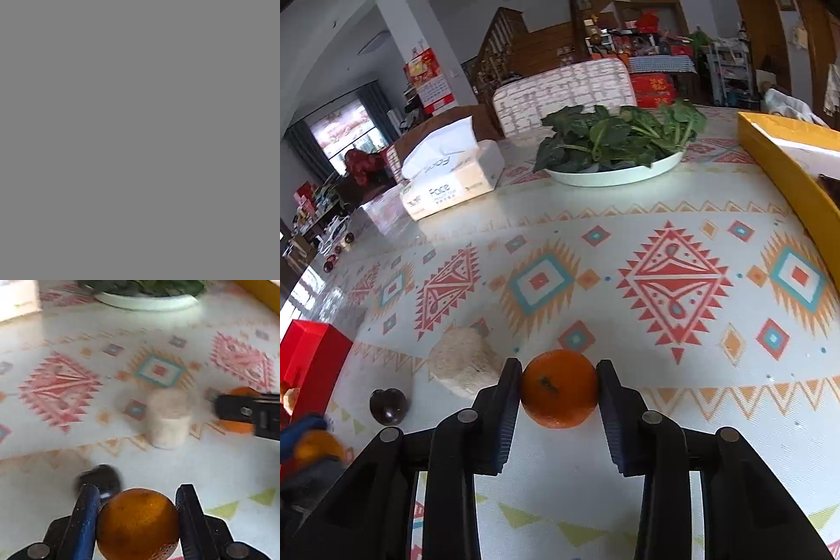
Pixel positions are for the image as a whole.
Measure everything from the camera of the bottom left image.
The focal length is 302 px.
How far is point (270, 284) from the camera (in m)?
0.383
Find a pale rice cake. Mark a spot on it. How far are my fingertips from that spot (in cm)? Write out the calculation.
Where the fingertips would meet: pixel (137, 493), depth ≈ 13.1 cm
Pale rice cake: pixel (169, 418), depth ≈ 19.7 cm
Ahead = object depth - fingertip depth = 19.7 - 13.1 = 6.6 cm
Right of the fingertips ≈ 2.1 cm
Down from the fingertips ≈ -3.3 cm
Total distance = sqrt(ahead^2 + right^2 + down^2) = sqrt(6.6^2 + 2.1^2 + (-3.3)^2) = 7.7 cm
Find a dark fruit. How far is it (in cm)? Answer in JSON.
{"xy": [101, 476], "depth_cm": 17.7}
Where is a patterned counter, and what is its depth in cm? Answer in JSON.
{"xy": [42, 340], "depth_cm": 31.9}
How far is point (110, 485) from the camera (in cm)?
17.6
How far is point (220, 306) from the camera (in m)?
0.395
